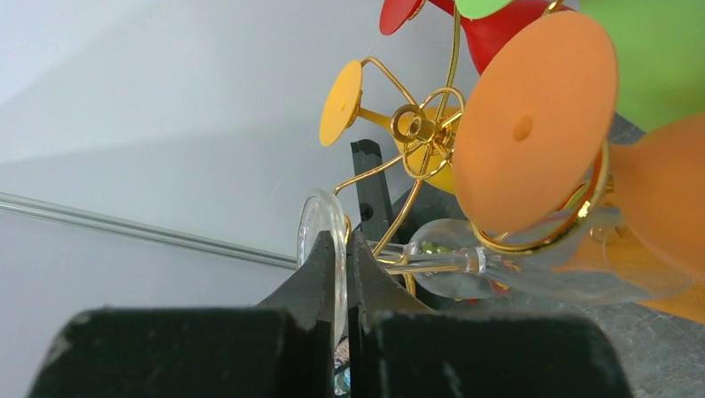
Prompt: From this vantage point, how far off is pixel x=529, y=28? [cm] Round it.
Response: It's 14 cm away.

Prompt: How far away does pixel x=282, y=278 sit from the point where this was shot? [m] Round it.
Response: Close to 1.08 m.

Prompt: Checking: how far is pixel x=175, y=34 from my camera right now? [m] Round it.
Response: 0.55 m from the camera.

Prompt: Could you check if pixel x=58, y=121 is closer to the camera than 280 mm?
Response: No

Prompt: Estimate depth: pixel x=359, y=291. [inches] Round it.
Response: Estimated at 3 in.

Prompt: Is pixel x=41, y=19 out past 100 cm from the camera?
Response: No

